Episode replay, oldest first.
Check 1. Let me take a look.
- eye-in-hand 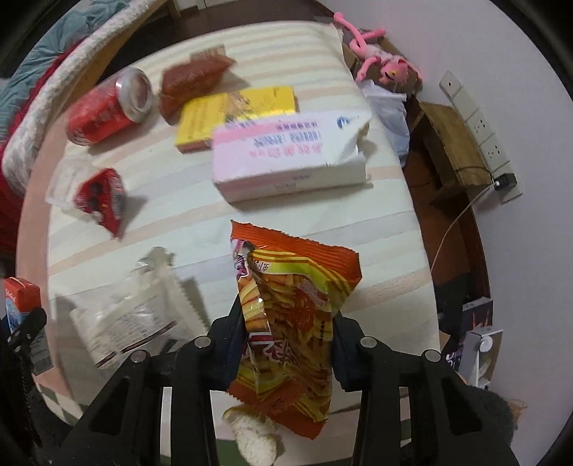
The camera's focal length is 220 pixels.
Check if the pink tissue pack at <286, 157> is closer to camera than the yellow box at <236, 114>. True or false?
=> true
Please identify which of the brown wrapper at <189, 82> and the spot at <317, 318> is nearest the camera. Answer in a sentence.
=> It's the spot at <317, 318>.
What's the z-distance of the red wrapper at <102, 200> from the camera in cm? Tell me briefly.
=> Approximately 12.5 cm.
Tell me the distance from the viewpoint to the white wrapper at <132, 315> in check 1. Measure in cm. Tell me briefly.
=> Roughly 10.9 cm.
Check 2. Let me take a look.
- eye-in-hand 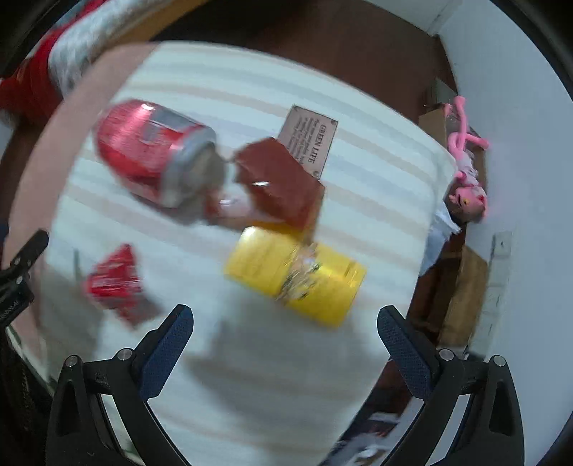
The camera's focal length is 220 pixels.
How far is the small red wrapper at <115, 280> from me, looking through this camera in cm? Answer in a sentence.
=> It's about 13.3 cm away.
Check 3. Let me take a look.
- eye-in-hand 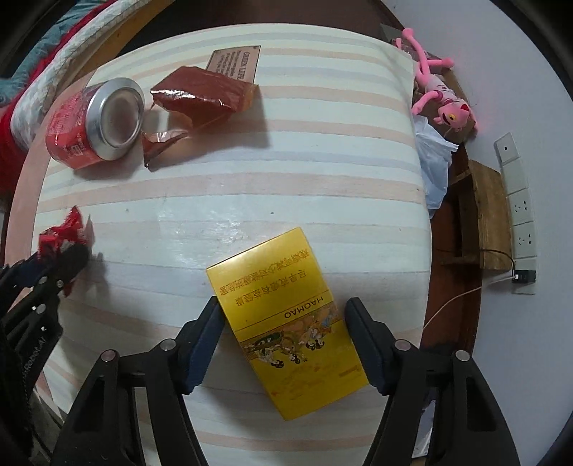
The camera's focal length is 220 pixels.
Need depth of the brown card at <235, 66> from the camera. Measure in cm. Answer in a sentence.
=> It's 14.8 cm away.
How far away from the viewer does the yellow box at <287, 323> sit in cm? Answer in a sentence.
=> It's 10.2 cm away.
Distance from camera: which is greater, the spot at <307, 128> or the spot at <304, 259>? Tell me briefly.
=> The spot at <307, 128>.
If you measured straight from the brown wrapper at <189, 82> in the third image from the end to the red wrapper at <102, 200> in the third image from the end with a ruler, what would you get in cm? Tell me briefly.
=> Close to 12.7 cm.
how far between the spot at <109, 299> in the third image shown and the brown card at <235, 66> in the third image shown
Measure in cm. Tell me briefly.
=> approx 21.7 cm
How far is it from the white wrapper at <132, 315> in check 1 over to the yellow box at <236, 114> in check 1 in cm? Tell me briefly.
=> Estimated: 16.4 cm.
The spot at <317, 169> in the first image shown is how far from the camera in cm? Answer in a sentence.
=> It's 12.3 cm away.
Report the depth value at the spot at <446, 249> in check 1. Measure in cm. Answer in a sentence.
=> It's about 57.4 cm away.
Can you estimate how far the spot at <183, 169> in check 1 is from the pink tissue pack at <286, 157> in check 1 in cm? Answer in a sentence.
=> I get 9.2 cm.
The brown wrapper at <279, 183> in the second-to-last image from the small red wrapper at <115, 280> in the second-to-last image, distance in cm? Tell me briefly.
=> Best guess: 14.8 cm.
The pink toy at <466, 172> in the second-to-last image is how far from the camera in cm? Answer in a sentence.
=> It's 47.9 cm away.
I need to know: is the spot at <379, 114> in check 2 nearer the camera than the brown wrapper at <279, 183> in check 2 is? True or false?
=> false
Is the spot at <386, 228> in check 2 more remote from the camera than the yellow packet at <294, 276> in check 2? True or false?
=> true
